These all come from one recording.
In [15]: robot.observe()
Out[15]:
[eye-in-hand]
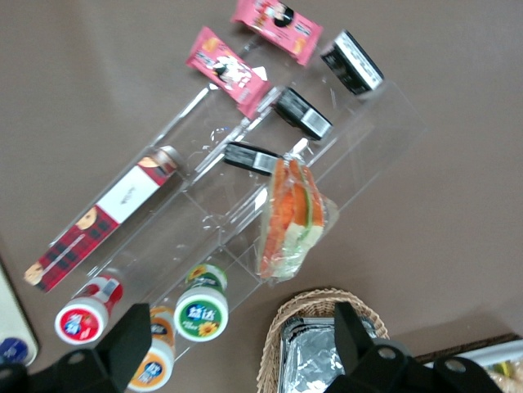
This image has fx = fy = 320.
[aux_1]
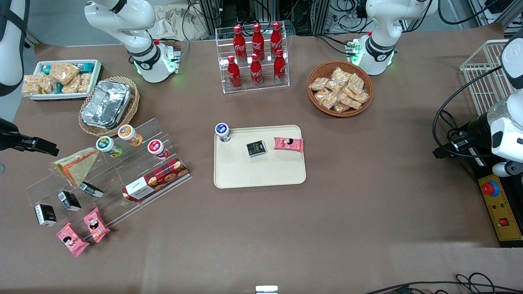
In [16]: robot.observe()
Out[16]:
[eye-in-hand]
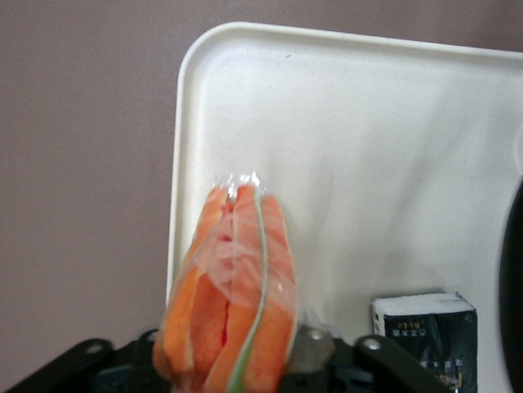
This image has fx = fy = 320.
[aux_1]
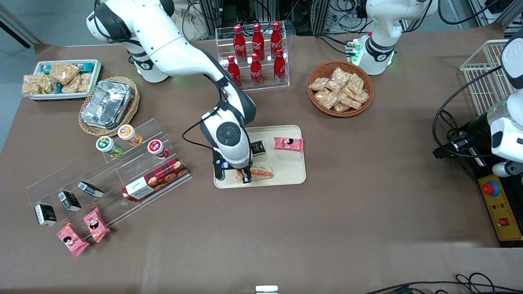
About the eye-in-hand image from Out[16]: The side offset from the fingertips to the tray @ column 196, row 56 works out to three centimetres to the left.
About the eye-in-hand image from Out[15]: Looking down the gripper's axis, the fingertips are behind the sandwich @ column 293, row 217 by fourteen centimetres.
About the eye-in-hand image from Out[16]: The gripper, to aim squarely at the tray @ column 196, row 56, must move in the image up.
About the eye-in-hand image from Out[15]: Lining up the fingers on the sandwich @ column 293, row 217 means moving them four centimetres to the right and two centimetres up.
